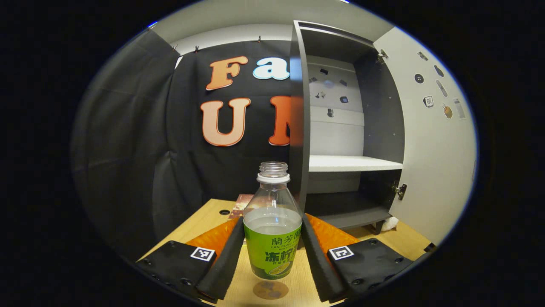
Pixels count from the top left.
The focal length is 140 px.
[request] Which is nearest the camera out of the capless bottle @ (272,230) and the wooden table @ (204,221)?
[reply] The nearer one is the capless bottle.
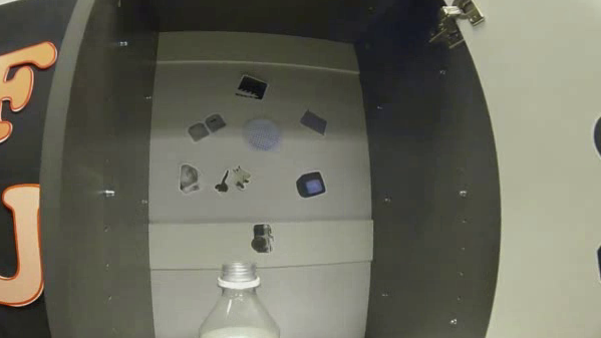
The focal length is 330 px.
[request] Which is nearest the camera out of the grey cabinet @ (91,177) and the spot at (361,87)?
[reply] The nearer one is the grey cabinet @ (91,177).
